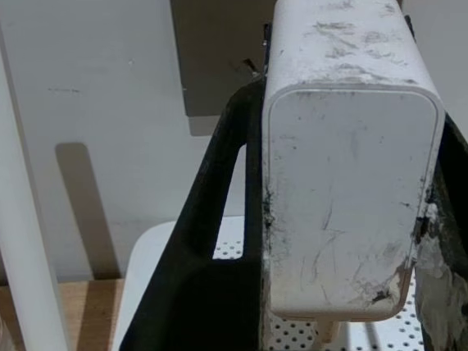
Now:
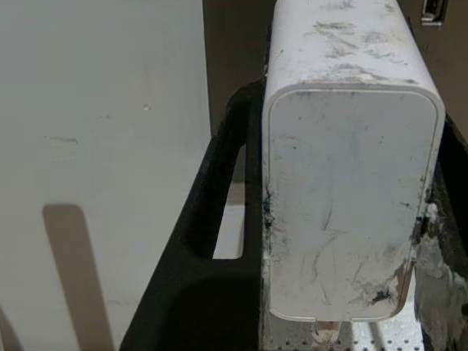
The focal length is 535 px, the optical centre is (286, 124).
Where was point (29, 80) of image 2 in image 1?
[40, 47]
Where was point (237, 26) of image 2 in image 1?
out of view
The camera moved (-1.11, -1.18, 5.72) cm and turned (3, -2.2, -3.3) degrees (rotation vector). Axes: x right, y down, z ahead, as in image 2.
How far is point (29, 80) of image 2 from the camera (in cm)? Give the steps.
Same point in image 1: (40, 47)
Lens distortion: small
Without the rotation = (40, 47) rotated by (-3, 2.2, 3.3) degrees = (70, 63)
Parallax in x = 70 - 29 = 41 px
Pixels from centre = 70 - 286 = -216 px
Depth = (focal length * move right - pixels from centre * move ahead) / parallax = (535 * (-1.11) - (-216) * 5.72) / 41 = (-593.85 - (-1235.52)) / 41 = 641.67 / 41 = 15.7 cm
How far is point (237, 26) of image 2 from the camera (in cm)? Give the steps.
Same point in image 1: out of view, so can't triangulate
Depth ≈ 14.2 cm
